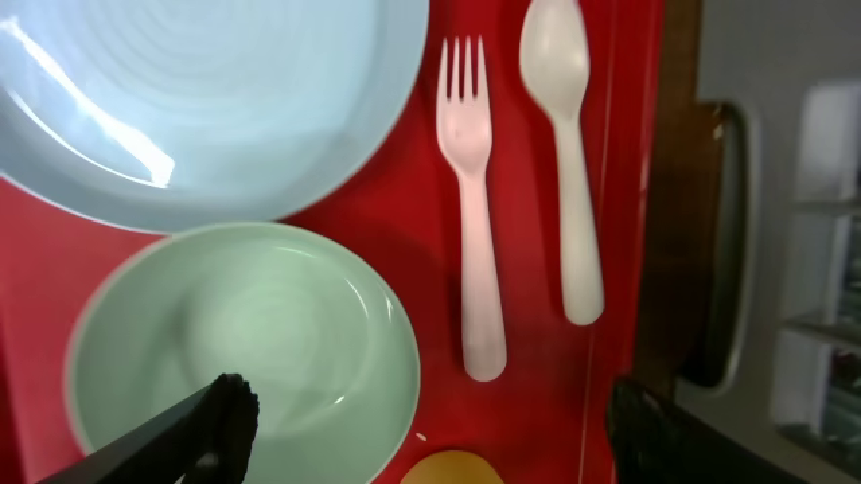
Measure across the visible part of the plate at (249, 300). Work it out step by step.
True span ≈ 12.1 cm
Edges: (80, 318), (418, 383)
Span in the image = √((418 − 80)² + (383 − 318)²) = 344 px
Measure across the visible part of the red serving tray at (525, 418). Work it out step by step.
True span ≈ 18.1 cm
Edges: (288, 222), (641, 250)
Span in the image = √((641 − 288)² + (250 − 222)²) = 354 px
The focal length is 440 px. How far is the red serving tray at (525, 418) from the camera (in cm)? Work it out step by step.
Depth = focal length × true span / span in the image = 440 × 18.1 / 354 = 22.5 cm
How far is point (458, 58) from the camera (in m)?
0.20
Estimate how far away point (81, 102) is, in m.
0.17
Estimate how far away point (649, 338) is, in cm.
24.6
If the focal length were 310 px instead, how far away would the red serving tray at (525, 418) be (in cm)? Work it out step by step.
Depth = focal length × true span / span in the image = 310 × 18.1 / 354 = 15.9 cm
